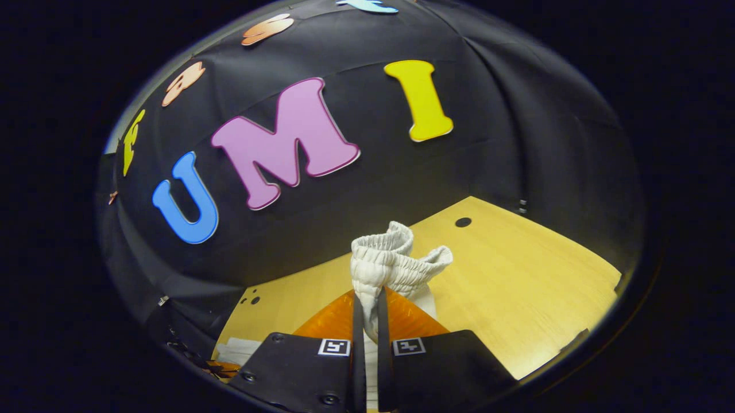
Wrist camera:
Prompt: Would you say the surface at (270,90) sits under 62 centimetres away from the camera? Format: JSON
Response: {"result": true}

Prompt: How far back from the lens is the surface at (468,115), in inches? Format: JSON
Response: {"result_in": 20.5}

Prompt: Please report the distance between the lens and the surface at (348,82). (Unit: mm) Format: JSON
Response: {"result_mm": 387}

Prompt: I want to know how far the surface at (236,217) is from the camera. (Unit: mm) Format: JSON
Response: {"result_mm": 494}

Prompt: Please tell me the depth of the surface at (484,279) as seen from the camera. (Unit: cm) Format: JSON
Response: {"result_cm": 32.3}

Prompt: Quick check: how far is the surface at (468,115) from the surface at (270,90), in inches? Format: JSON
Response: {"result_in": 25.9}

